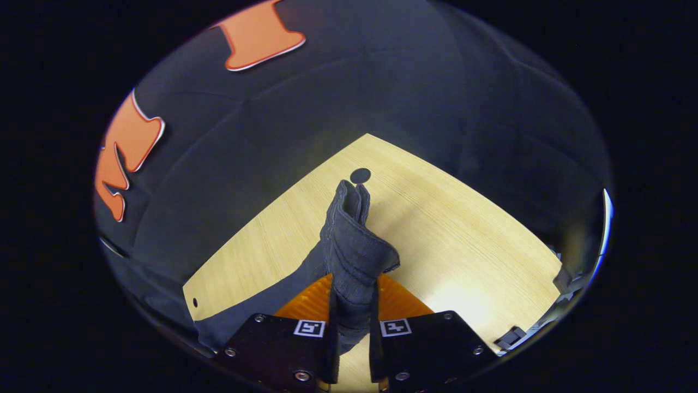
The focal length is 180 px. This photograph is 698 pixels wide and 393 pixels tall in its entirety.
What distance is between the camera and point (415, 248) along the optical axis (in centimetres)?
30.2

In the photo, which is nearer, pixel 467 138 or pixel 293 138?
pixel 293 138

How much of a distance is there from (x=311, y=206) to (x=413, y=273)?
308 millimetres

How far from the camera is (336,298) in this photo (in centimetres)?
10.9

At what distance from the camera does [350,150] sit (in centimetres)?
55.0

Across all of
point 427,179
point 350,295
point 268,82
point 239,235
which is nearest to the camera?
point 350,295

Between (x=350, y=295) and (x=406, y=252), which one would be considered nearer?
(x=350, y=295)

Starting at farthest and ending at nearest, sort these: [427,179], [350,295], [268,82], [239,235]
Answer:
1. [239,235]
2. [427,179]
3. [268,82]
4. [350,295]

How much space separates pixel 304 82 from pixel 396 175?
1.149ft

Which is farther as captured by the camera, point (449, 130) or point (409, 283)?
point (449, 130)

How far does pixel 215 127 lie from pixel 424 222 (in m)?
0.49

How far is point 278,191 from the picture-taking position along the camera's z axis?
1.662ft

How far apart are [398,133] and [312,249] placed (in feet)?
1.79

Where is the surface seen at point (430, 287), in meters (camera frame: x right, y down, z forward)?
(0.140, 0.170, 0.246)

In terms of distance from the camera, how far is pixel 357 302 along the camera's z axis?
4.34 inches

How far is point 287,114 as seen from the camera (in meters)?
0.35

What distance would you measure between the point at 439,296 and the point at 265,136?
1.716 feet

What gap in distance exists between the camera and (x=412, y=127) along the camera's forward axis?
1.857 ft

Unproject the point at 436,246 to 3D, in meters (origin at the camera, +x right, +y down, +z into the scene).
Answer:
(0.162, 0.097, 0.289)

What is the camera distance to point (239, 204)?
43.6cm

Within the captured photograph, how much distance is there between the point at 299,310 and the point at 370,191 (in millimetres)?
362

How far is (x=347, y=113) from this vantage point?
1.505 feet

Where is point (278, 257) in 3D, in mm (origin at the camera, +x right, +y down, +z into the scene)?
(-176, 159, 389)
